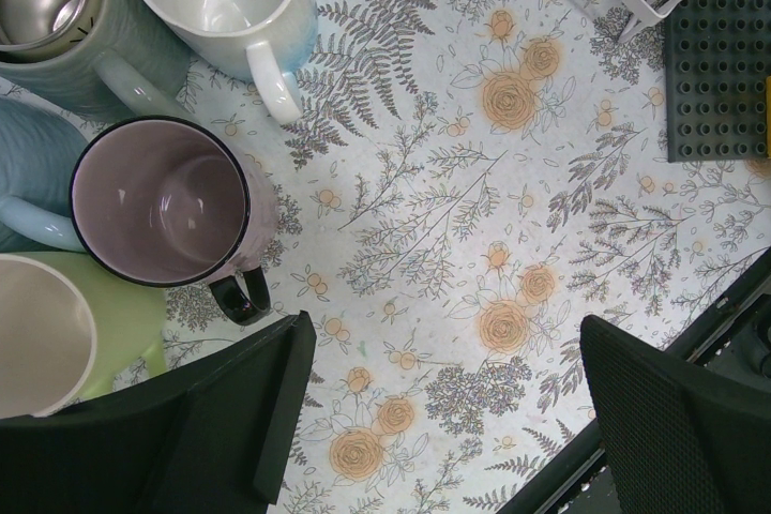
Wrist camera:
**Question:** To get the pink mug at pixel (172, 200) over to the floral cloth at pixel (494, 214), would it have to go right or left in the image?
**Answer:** right

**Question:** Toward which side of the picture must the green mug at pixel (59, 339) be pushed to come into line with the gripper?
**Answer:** right

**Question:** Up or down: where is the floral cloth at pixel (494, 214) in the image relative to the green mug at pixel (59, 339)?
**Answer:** up

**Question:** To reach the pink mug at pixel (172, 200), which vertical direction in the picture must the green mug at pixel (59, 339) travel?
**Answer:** up

